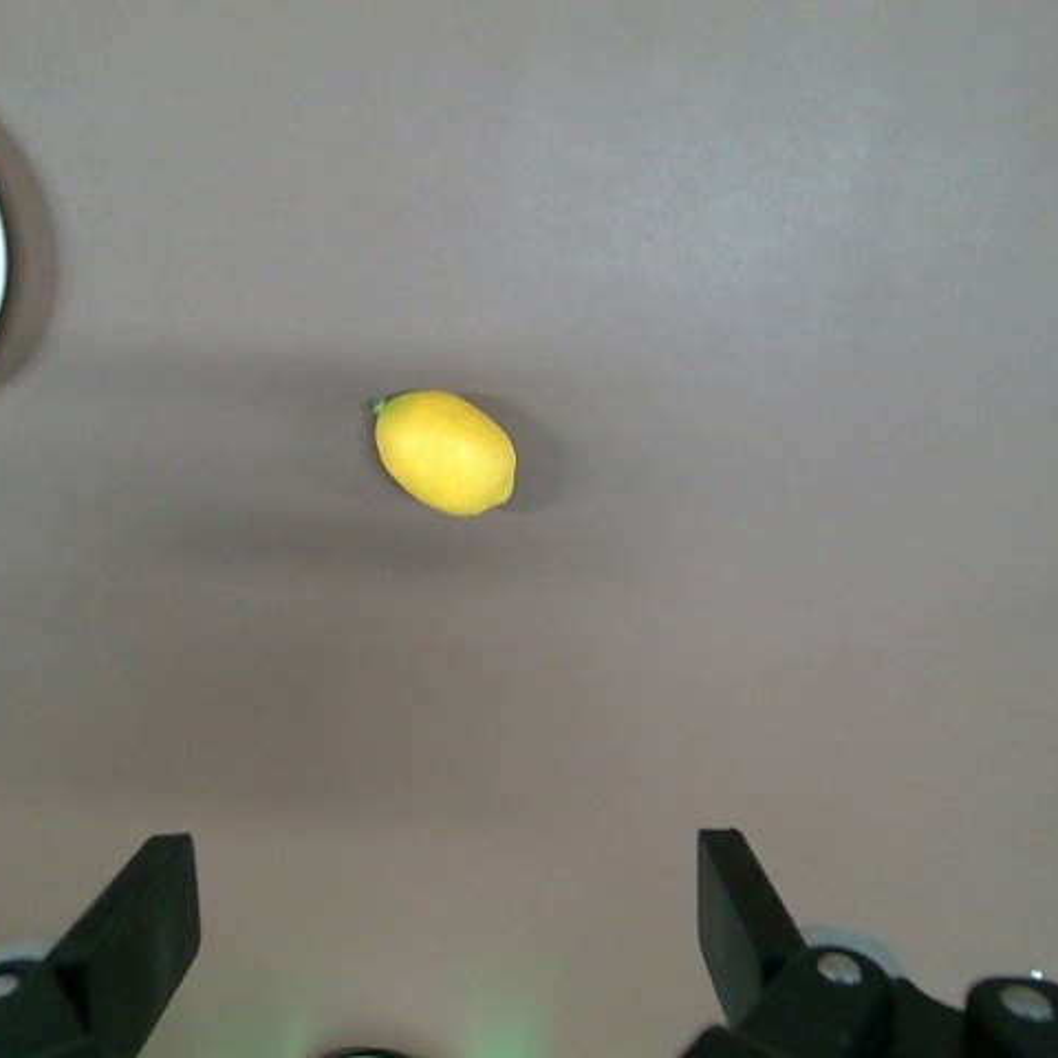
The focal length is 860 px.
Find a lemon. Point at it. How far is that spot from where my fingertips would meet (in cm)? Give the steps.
Where the fingertips would meet: at (449, 843), depth ≈ 16.4 cm
Lemon: at (444, 450), depth ≈ 47.9 cm
Ahead = object depth − fingertip depth = 47.9 − 16.4 = 31.5 cm
Right of the fingertips ≈ -2.4 cm
Down from the fingertips ≈ -10.6 cm
Total distance = √(ahead² + right² + down²) = √(31.5² + (-2.4)² + (-10.6)²) = 33.3 cm
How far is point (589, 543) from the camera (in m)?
0.550
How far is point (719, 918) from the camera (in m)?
0.135
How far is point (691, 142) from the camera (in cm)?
47.8
